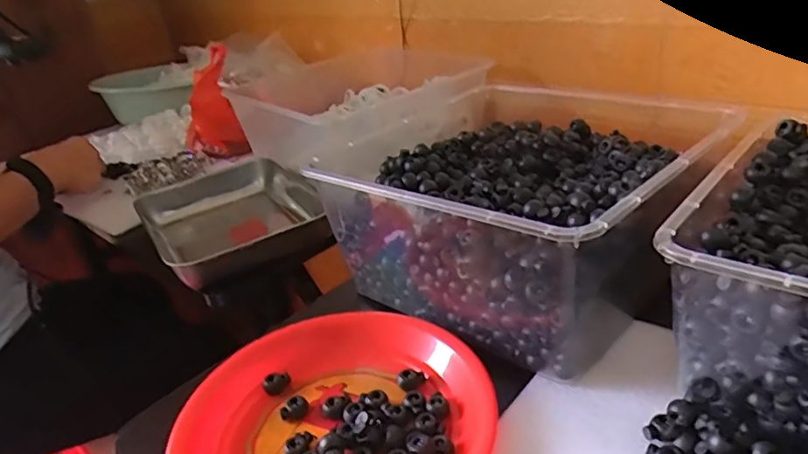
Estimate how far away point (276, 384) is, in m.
0.467
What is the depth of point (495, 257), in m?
0.460
